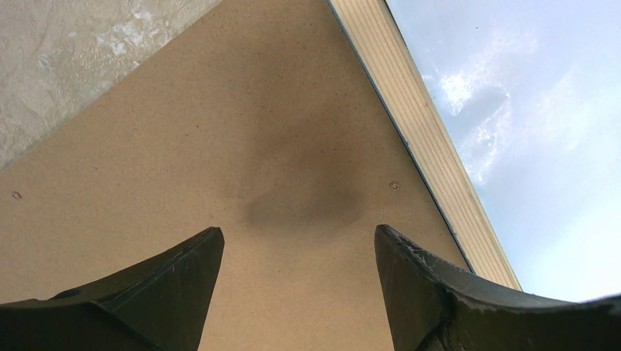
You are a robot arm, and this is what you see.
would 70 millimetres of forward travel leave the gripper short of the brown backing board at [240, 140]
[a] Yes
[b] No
[b] No
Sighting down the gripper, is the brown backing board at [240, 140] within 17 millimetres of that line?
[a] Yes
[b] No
[b] No
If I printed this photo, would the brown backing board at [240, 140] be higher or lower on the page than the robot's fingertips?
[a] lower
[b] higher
[b] higher
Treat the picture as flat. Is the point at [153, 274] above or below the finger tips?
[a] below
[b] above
[a] below
